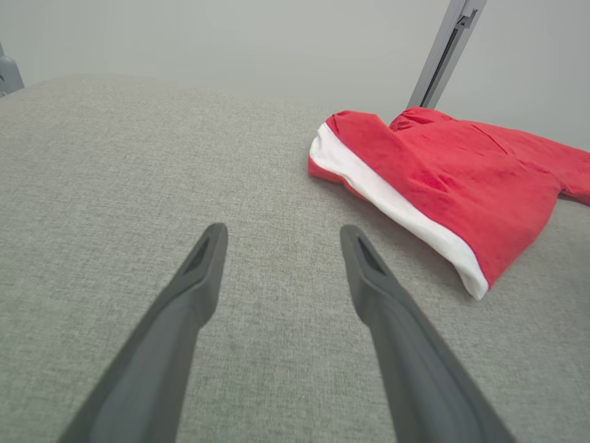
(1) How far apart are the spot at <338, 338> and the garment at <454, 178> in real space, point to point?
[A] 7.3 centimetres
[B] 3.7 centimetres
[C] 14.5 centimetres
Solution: C
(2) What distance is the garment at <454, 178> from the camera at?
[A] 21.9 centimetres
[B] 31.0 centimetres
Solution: A
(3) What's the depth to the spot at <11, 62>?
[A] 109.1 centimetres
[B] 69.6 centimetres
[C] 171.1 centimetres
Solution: B
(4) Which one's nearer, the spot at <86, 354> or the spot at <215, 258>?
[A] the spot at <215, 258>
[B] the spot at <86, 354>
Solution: A
